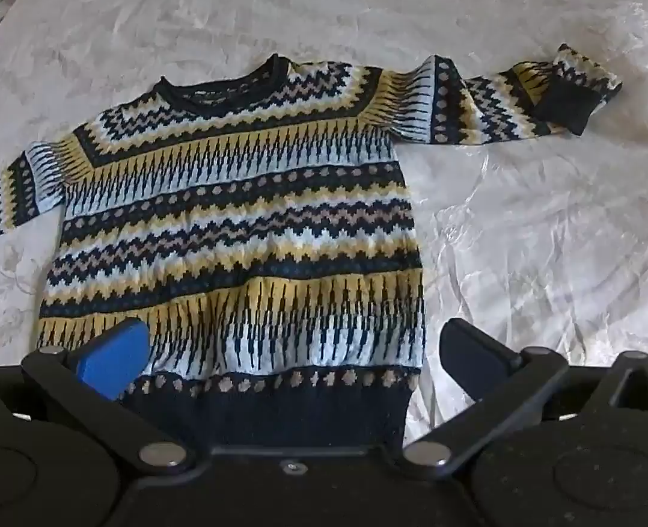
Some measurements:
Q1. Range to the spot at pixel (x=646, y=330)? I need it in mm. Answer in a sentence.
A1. From the viewpoint of this photo, the spot at pixel (x=646, y=330) is 339 millimetres away.

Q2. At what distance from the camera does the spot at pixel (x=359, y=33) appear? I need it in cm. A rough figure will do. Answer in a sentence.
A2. The camera is separated from the spot at pixel (x=359, y=33) by 64 centimetres.

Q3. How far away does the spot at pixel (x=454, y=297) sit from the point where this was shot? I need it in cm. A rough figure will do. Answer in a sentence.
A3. Measured from the camera, the spot at pixel (x=454, y=297) is 39 centimetres away.

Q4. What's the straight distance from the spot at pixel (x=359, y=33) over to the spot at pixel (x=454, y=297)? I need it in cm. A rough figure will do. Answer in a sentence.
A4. The distance separating the spot at pixel (x=359, y=33) and the spot at pixel (x=454, y=297) is roughly 47 centimetres.

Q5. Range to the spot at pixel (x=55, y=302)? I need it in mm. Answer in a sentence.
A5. Measured from the camera, the spot at pixel (x=55, y=302) is 413 millimetres away.

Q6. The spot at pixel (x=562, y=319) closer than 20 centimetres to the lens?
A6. no

